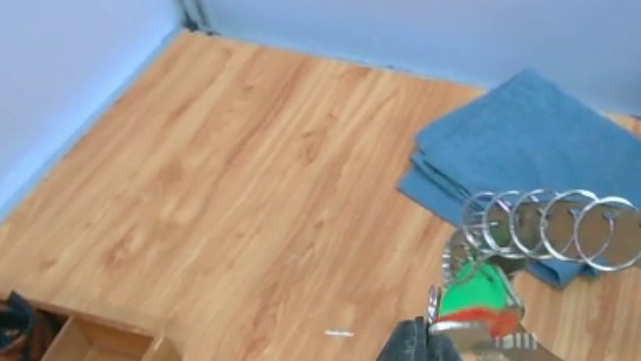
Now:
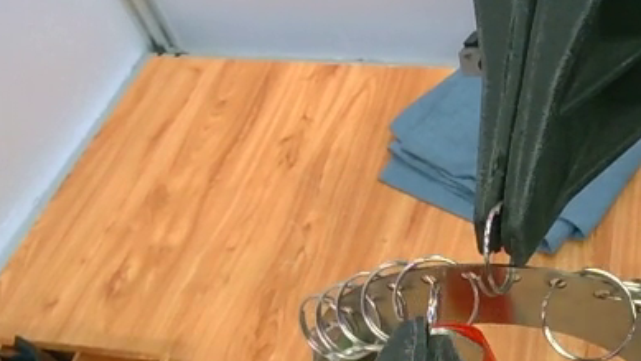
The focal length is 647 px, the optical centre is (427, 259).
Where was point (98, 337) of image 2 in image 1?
[92, 304]
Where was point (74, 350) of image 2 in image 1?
[68, 314]
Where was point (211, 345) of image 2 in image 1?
[207, 329]
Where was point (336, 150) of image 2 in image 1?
[358, 153]
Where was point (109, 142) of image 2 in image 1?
[130, 110]
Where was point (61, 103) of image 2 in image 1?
[88, 63]
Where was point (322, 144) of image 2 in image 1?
[344, 144]
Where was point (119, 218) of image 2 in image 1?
[130, 187]
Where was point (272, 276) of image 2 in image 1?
[277, 268]
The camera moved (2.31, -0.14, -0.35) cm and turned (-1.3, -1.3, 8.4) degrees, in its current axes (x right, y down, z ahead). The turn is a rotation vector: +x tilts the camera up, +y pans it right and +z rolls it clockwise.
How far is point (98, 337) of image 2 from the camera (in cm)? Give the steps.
Match in image 1: (92, 304)
Lens distortion: small
Without the rotation = (92, 304) rotated by (1.3, 1.3, -8.4) degrees = (120, 336)
Parallax in x = 120 - 98 = 22 px
Pixels from centre = 120 - 427 = -307 px
Depth = (focal length · move right - pixels from centre · move ahead) / parallax = (647 · 2.31 - (-307) · (-0.35)) / 22 = (1494.57 - 107.45) / 22 = 1387.12 / 22 = 63.1 cm
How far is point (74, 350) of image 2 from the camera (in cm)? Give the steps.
Match in image 1: (68, 314)
Lens distortion: small
Without the rotation = (68, 314) rotated by (1.3, 1.3, -8.4) degrees = (98, 349)
Parallax in x = 98 - 74 = 24 px
Pixels from centre = 98 - 427 = -329 px
Depth = (focal length · move right - pixels from centre · move ahead) / parallax = (647 · 2.31 - (-329) · (-0.35)) / 24 = (1494.57 - 115.15) / 24 = 1379.42 / 24 = 57.5 cm
